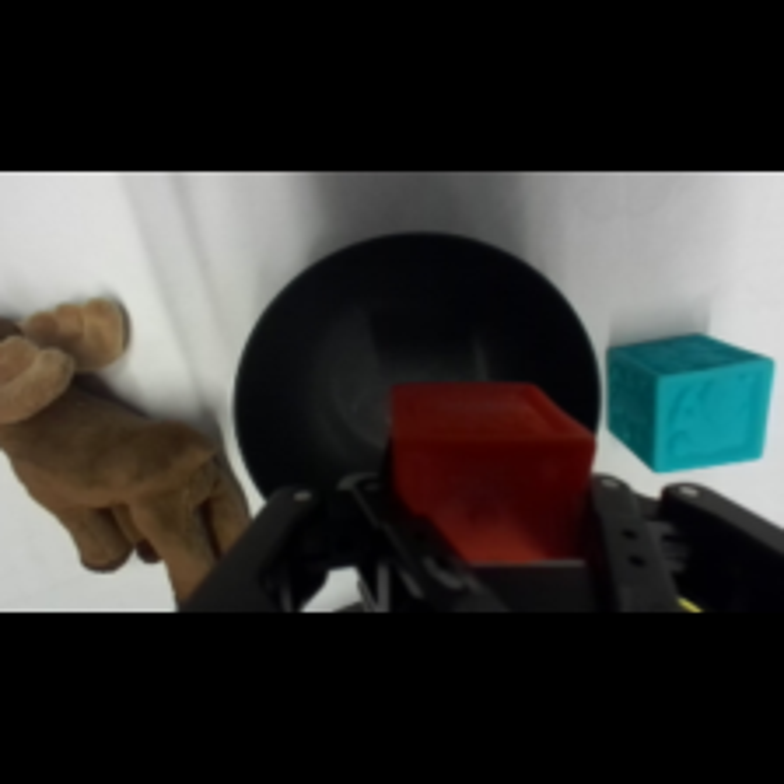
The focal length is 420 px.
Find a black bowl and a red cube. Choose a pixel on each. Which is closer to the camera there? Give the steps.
Black bowl: at (320, 369), depth ≈ 24.5 cm
Red cube: at (498, 470), depth ≈ 11.1 cm
Compare the depths: 11.1 < 24.5
Answer: red cube
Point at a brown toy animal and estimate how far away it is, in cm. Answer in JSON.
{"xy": [117, 481], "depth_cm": 22.1}
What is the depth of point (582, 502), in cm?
11.3
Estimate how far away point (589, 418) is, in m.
0.199
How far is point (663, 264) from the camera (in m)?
0.233
